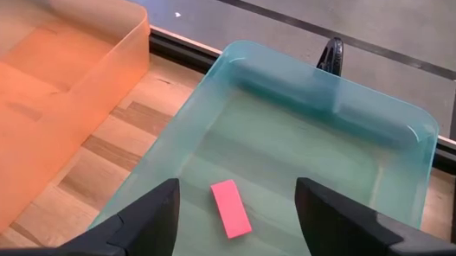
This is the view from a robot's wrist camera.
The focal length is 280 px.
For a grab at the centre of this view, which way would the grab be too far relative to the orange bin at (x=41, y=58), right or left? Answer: right
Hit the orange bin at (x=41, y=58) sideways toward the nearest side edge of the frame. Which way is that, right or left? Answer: left
